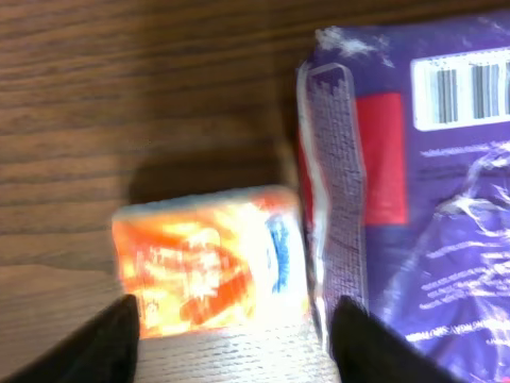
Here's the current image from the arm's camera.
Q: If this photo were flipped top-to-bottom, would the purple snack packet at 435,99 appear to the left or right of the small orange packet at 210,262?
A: Right.
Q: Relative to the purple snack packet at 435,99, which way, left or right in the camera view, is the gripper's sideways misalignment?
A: Left.
